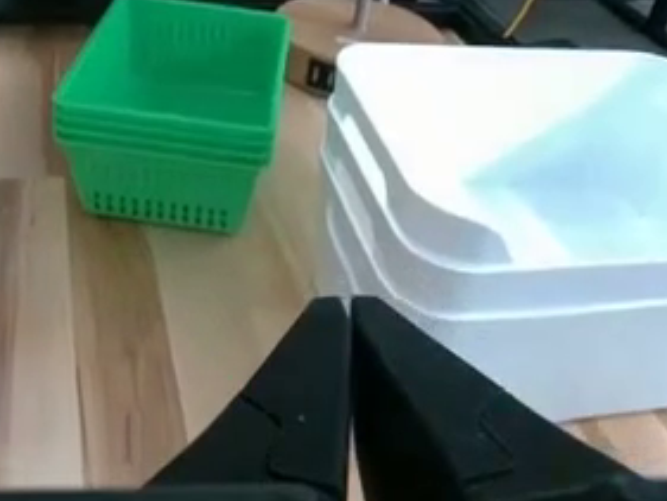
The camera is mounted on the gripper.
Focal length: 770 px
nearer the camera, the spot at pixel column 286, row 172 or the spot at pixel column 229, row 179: spot at pixel column 229, row 179
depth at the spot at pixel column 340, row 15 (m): 0.620
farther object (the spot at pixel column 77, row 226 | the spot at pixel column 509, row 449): spot at pixel column 77, row 226
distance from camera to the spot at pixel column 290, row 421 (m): 0.069
